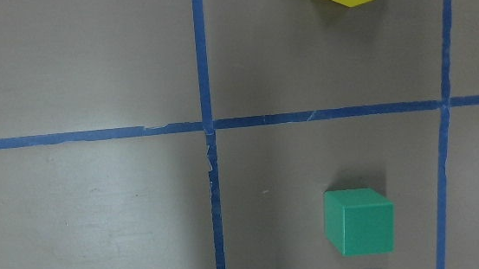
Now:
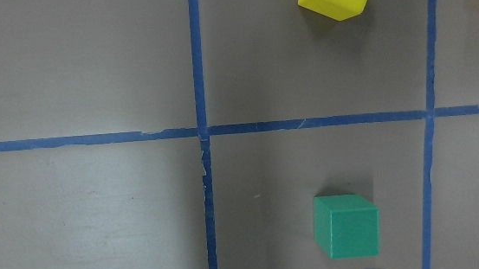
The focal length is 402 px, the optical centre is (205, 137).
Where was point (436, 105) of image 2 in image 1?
[452, 95]
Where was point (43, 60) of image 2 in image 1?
[40, 53]
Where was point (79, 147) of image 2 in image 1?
[79, 143]
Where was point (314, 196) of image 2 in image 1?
[325, 191]
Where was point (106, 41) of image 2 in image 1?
[106, 31]
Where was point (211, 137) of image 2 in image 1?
[217, 131]
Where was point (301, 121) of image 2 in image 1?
[311, 113]
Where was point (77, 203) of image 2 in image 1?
[79, 202]
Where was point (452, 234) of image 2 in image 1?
[467, 228]
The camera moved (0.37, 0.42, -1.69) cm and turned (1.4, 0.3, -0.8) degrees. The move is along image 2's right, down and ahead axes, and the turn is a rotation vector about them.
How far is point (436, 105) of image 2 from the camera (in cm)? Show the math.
In image 1: (452, 95)
Lens distortion: small
With the camera's turn undone = (452, 95) rotated by (-1.4, -0.3, 0.8) degrees = (449, 108)
Disparity in x = 449 - 436 = 13 px
Pixels from centre = 449 - 205 = 244 px
Depth = (focal length * move right - pixels from centre * move ahead) / disparity = (402 * 0.37 - 244 * (-1.69)) / 13 = (148.74 - (-412.36)) / 13 = 561.1 / 13 = 43.2 cm
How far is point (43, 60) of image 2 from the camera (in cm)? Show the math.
In image 1: (40, 53)
Lens distortion: small
With the camera's turn undone = (40, 53) rotated by (-1.4, -0.3, 0.8) degrees = (39, 61)
Disparity in x = 39 - 43 = -4 px, too small to triangulate
Depth ~ 39.0 cm
